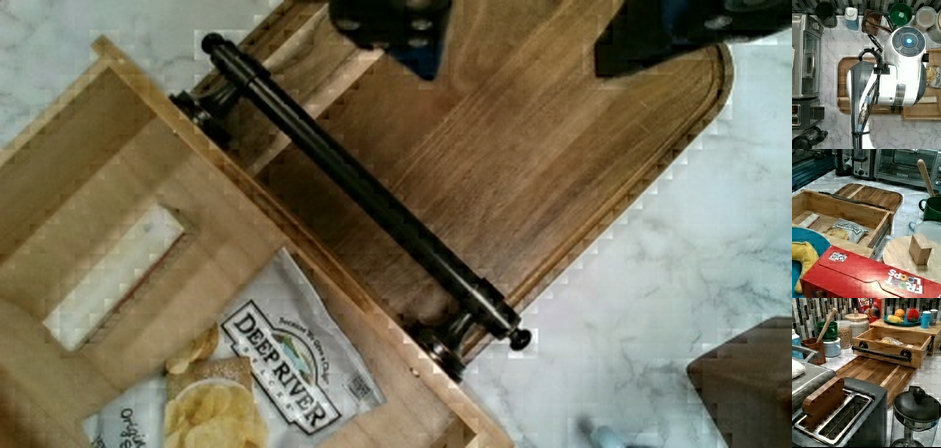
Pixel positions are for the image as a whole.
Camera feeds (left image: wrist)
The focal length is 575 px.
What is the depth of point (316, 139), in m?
0.388
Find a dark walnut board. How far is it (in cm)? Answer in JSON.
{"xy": [522, 159], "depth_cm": 45.3}
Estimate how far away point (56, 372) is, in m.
0.429
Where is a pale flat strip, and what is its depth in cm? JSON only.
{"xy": [113, 271], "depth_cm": 40.0}
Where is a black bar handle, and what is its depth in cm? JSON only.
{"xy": [364, 187], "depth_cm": 38.3}
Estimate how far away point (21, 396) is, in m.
0.427
